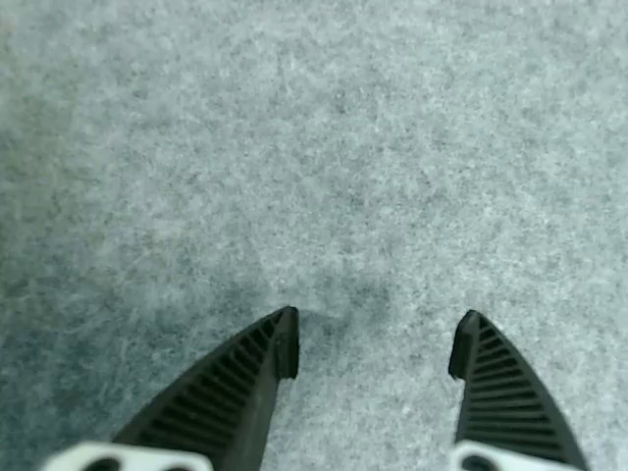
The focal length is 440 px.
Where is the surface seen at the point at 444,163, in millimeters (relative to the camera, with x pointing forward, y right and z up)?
(161, 44, 26)

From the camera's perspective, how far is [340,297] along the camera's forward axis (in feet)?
0.468

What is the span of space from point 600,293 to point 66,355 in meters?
0.177

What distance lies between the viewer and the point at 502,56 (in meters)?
0.181

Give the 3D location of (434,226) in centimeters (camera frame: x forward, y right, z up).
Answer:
(15.4, 3.8, 0.3)

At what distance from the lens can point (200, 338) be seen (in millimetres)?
131

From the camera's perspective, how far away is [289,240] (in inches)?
5.65

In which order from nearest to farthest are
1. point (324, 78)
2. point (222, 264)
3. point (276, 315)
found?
1. point (276, 315)
2. point (222, 264)
3. point (324, 78)

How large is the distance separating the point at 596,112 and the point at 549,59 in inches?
1.16

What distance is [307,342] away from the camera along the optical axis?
0.137 meters

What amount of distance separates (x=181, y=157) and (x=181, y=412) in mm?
86

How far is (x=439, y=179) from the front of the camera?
6.26 inches

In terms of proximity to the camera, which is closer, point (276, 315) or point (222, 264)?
point (276, 315)

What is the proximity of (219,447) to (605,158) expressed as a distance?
0.585ft

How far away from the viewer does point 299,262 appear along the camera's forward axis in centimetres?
14.3

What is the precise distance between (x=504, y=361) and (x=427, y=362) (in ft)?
0.158

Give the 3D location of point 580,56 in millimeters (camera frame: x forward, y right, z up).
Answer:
(190, 109, 77)

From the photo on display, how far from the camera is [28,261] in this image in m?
0.127

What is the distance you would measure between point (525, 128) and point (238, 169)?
11.2cm

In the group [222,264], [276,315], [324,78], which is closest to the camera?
[276,315]

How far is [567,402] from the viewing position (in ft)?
0.491

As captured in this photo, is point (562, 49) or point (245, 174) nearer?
point (245, 174)

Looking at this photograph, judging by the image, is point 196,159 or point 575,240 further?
point 575,240
